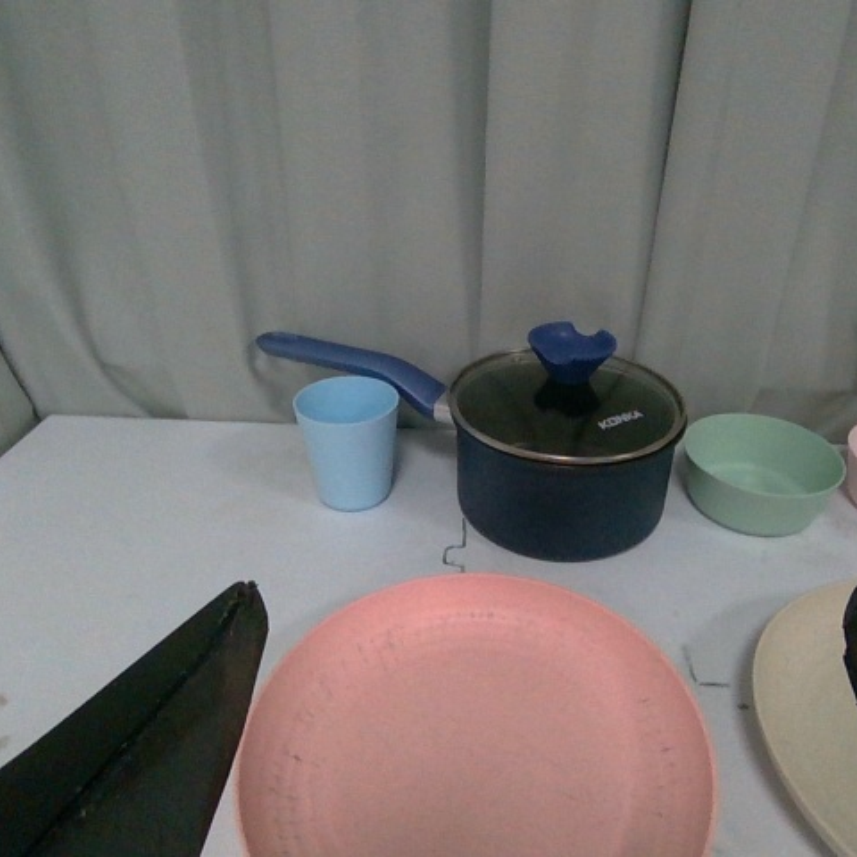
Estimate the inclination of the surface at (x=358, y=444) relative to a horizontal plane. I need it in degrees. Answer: About 80°
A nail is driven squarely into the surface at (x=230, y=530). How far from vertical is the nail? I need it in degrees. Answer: About 0°
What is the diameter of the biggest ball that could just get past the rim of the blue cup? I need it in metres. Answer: About 0.071 m
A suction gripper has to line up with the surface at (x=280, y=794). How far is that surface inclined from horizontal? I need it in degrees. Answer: About 31°
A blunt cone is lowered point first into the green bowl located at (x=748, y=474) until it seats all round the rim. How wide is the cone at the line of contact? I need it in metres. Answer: About 0.115 m
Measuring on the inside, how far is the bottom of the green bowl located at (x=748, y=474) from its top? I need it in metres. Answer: About 0.044 m
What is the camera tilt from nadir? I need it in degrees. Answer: About 59°
